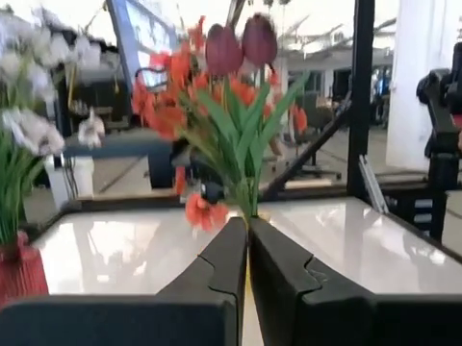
Confirm or deny: the dark red tulip near (222,49) is wider than 2 cm. (Y/N)
Y

How far does the camera sit from the red ribbed vase, in centimeters?
29.5 cm

What distance is the dark red tulip near (222,49) from the camera at, in centimeters?
28.2 cm

